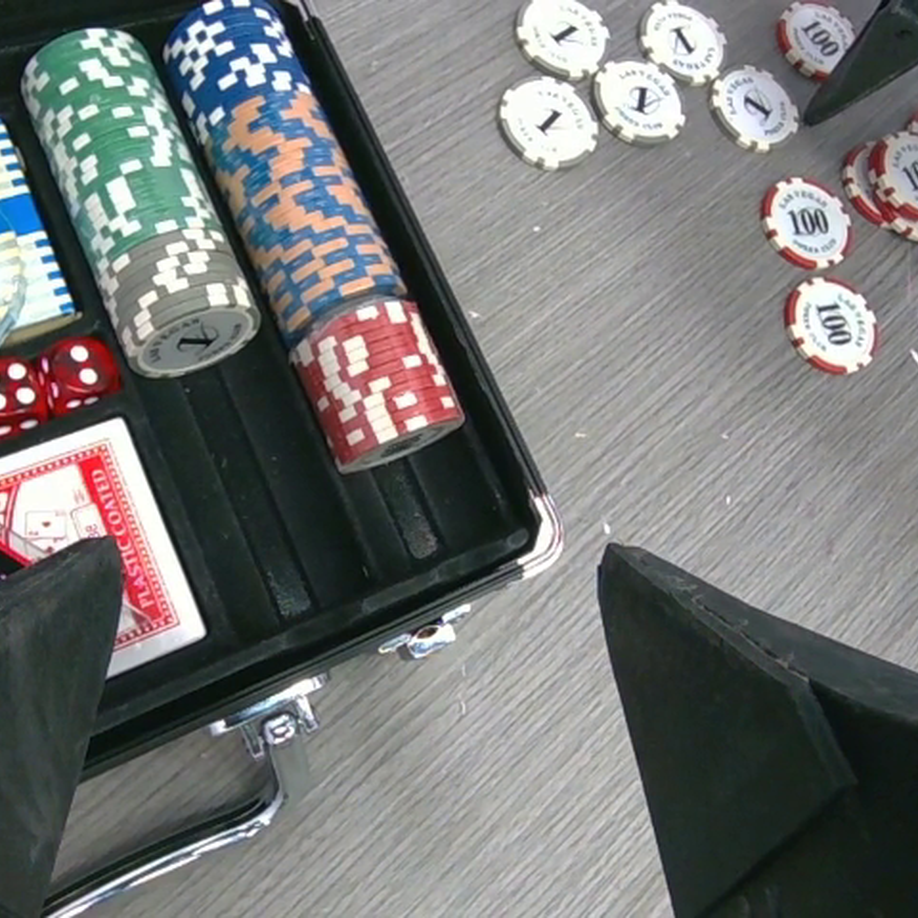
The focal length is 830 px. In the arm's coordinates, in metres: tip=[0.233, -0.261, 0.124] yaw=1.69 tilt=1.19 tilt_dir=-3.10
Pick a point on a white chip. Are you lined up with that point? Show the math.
White chip: at (633, 90)
Spot straight below the gripper: (304, 614)
Error right in the image ≈ 0.128 m
Error up in the image ≈ 0.212 m
Image right, in the arm's axes = (cos(yaw), sin(yaw)) = (cos(1.69), sin(1.69)) = (-0.119, 0.993)
Image up, in the arm's axes = (-sin(yaw), cos(yaw)) = (-0.993, -0.119)
Move = error right * image right + error up * image up = 0.128 * (-0.119, 0.993) + 0.212 * (-0.993, -0.119) = (-0.226, 0.102) m
Goal = tip + move = (0.233, -0.261) + (-0.226, 0.102) = (0.007, -0.159) m
Distance to move = sqrt((-0.226)^2 + 0.102^2) = 0.248 m
Lined up (within 0.02 m)? 0.248 >= 0.02, so no
